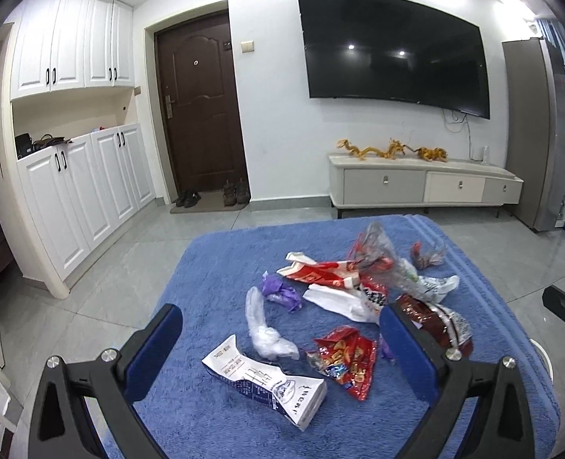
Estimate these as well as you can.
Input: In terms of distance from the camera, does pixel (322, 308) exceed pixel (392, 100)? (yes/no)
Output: no
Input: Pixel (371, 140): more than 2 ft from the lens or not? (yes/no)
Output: yes
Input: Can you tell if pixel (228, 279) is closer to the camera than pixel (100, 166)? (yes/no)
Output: yes
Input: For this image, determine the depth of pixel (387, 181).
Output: 4.4 ft
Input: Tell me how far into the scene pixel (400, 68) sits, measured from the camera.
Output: 3.8 ft
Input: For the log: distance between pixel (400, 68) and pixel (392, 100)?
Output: 0.8 ft
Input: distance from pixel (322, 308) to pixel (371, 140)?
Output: 4.9 ft
